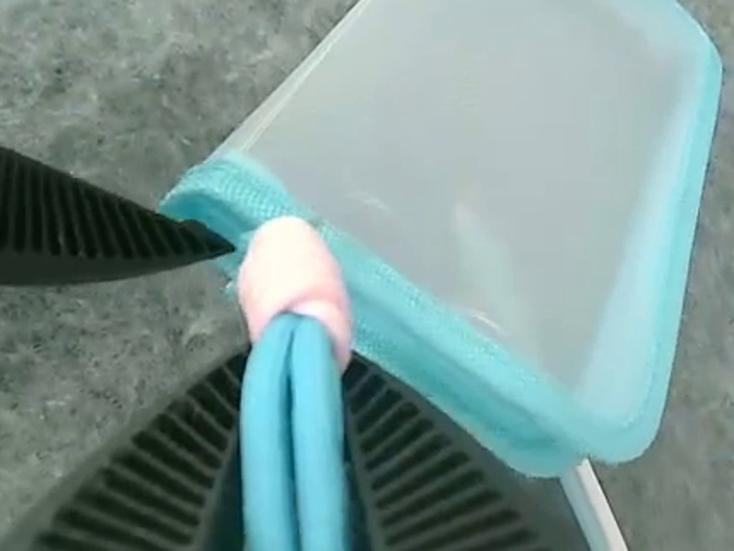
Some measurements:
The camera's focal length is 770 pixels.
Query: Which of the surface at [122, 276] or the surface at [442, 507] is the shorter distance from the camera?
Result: The surface at [442, 507]
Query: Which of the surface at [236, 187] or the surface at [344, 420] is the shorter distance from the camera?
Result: The surface at [344, 420]
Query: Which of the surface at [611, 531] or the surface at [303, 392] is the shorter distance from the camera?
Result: The surface at [303, 392]
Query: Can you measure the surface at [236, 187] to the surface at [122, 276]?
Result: 3.3 cm
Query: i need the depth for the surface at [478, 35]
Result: 26.0 cm
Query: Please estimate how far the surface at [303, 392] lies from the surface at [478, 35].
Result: 18.9 cm
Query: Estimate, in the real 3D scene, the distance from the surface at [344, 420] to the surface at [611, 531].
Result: 18.8 cm
